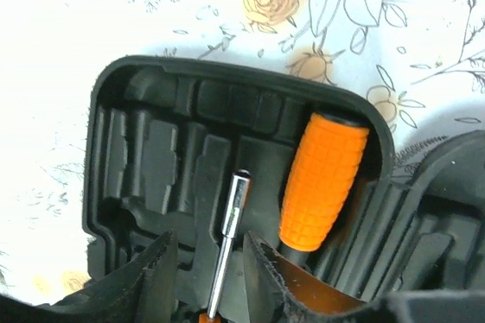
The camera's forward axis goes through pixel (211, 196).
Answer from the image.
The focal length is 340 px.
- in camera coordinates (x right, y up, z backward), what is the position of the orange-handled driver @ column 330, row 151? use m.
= (0.047, 0.018, -0.133)
